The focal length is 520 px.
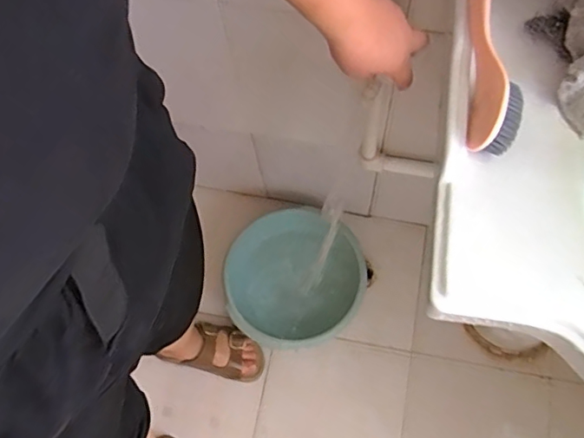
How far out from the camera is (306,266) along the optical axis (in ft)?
3.784

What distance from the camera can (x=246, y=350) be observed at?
3.630ft

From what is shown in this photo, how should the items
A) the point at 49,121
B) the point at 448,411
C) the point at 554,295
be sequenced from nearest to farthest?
the point at 49,121
the point at 554,295
the point at 448,411

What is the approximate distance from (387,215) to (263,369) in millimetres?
455

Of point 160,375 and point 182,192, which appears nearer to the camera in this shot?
point 182,192

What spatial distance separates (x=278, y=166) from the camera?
3.607 feet

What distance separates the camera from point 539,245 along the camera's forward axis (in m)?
0.436

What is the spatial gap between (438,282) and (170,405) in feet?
2.791

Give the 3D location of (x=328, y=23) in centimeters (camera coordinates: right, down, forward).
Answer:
(3.2, -16.7, 44.8)

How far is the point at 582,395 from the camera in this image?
1.084m

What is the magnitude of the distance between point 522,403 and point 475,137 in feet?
2.816

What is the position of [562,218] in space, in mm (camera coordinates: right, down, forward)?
(235, -1, 444)

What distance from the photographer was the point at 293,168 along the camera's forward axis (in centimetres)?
109.3

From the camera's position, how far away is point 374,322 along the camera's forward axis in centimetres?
116.0

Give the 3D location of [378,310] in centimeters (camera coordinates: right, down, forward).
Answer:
(19.6, 20.7, 117.0)

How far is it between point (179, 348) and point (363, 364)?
390 mm

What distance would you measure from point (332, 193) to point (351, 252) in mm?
138

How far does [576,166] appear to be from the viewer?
460 mm

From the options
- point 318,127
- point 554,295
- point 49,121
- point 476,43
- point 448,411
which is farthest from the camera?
point 448,411

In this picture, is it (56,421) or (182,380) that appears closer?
(56,421)

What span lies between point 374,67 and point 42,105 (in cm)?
36.8

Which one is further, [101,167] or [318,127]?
[318,127]

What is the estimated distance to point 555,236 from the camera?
1.435ft
